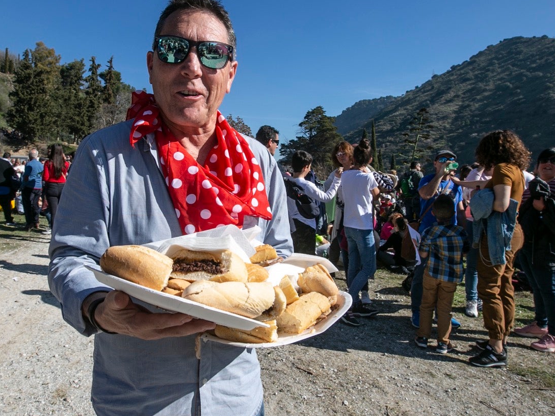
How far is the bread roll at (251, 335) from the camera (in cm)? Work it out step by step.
Endpoints: (214, 333), (277, 328)
Physical span: about 16.7 cm
Span in pixels = sqrt((277 - 214)^2 + (333 - 328)^2) = 63 px
Focal length: about 420 px
Depth = focal length * physical span / span in pixels = 420 * 16.7 / 63 = 111.3 cm
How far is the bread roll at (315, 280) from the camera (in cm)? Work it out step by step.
Endpoints: (310, 266), (329, 298)
Physical span: about 12.1 cm
Span in pixels = sqrt((329 - 310)^2 + (298 - 266)^2) = 37 px
Depth = focal length * physical span / span in pixels = 420 * 12.1 / 37 = 137.4 cm
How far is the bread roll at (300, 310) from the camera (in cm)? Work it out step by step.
Endpoints: (278, 330), (327, 297)
Physical span: about 17.1 cm
Span in pixels = sqrt((327 - 278)^2 + (330 - 297)^2) = 59 px
Depth = focal length * physical span / span in pixels = 420 * 17.1 / 59 = 121.7 cm
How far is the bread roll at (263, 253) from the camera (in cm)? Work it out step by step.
Endpoints: (249, 257), (276, 251)
Physical span: about 9.0 cm
Span in pixels = sqrt((276 - 249)^2 + (257 - 251)^2) = 28 px
Depth = focal length * physical span / span in pixels = 420 * 9.0 / 28 = 135.0 cm
